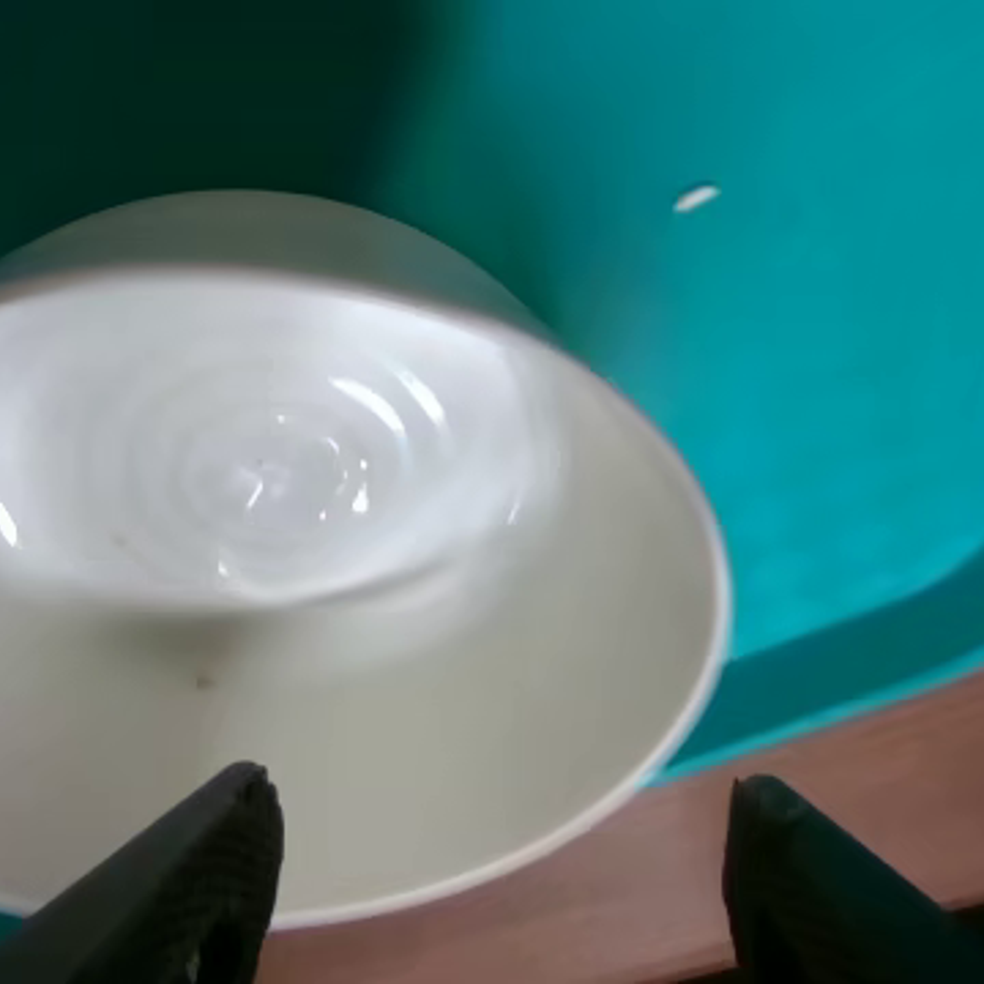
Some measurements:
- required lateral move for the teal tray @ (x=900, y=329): right
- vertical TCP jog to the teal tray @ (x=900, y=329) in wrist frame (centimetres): 3.2 up
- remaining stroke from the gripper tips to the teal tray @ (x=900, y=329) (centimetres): 7.5
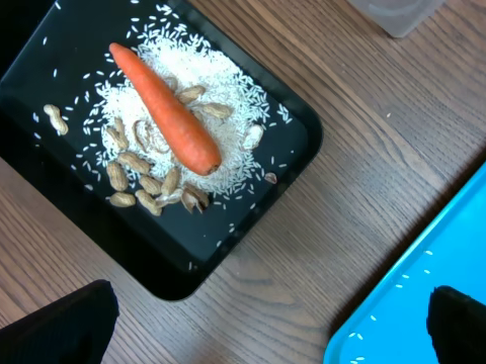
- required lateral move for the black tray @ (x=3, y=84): left
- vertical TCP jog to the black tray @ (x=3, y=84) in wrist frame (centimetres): 2.4 up
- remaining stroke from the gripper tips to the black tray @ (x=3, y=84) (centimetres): 22.6
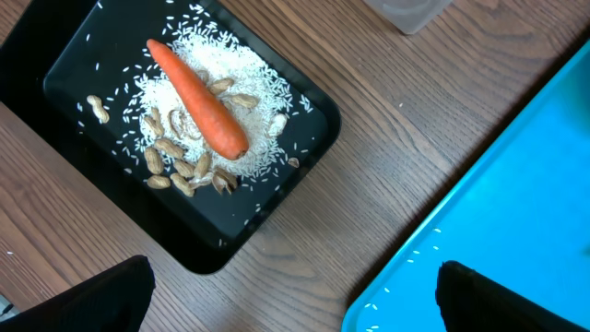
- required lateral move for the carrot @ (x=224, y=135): left
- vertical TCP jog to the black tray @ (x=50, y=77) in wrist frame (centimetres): 2.3 up
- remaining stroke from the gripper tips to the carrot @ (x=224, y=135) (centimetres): 15.3
